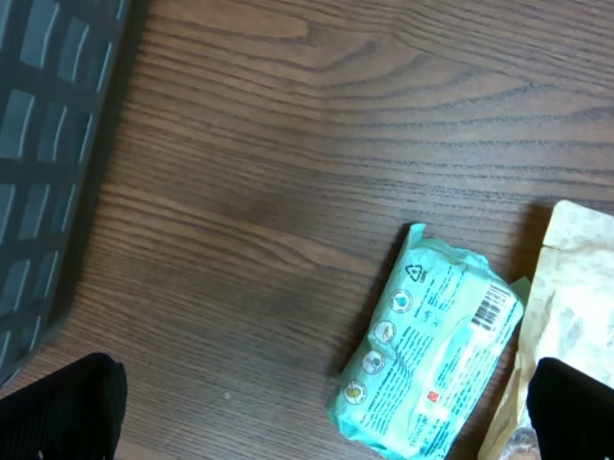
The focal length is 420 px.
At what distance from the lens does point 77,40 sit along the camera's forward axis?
17.9cm

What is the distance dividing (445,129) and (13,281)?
23.3 centimetres

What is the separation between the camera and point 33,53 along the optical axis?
156mm

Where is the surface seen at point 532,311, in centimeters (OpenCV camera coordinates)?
(12.3, 4.4, 22.0)

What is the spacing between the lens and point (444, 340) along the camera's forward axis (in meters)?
0.224

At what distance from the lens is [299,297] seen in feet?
0.836

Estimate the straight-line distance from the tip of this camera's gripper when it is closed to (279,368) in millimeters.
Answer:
174

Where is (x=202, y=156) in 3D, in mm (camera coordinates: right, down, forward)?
(-63, -45, 254)

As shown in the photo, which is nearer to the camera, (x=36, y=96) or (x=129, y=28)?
(x=36, y=96)

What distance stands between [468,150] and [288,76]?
114 millimetres

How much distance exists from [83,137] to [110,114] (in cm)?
4.1

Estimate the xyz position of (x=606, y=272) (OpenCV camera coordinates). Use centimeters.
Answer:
(14.8, 2.1, 19.8)

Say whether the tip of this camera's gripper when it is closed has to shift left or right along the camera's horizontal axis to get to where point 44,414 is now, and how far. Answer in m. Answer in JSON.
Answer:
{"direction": "left", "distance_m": 0.048}

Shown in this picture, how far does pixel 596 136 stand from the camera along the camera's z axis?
0.230 meters

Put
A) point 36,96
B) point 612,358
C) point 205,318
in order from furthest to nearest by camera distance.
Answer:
point 205,318, point 612,358, point 36,96

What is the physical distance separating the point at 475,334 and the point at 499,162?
9.9 cm

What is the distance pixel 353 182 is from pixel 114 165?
0.148 metres

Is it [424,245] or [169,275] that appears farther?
[169,275]

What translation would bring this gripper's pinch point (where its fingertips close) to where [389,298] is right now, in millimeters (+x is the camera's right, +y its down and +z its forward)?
(42, 3, 129)

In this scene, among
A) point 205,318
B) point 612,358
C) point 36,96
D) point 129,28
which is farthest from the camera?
point 205,318

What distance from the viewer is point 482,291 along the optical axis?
0.222 m

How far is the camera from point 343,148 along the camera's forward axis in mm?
245

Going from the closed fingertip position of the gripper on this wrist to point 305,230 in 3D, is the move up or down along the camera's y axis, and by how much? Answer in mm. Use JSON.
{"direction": "up", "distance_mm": 34}

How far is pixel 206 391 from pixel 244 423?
32 millimetres

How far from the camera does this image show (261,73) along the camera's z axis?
9.72 inches

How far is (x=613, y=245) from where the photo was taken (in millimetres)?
202
